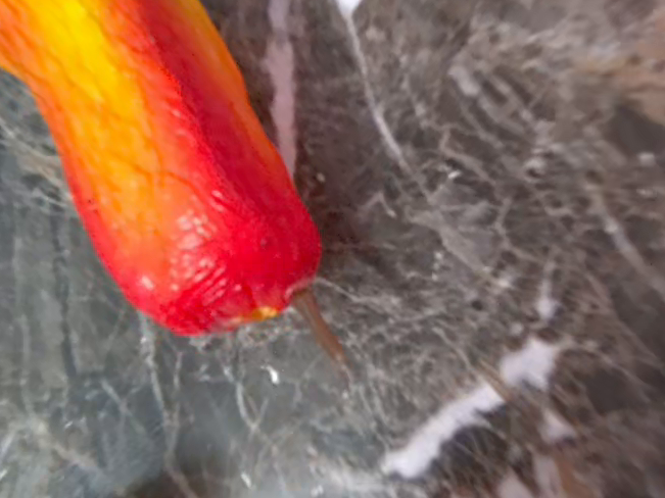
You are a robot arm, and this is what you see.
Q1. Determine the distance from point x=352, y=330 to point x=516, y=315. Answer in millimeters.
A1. 31 millimeters.

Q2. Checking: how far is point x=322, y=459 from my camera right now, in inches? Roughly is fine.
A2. 5 inches.

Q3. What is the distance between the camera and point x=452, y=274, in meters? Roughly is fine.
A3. 0.13 meters.

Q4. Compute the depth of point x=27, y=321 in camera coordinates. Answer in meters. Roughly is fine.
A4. 0.15 meters.

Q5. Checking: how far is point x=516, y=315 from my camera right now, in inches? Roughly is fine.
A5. 5 inches.

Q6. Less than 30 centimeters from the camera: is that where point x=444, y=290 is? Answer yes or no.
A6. Yes.

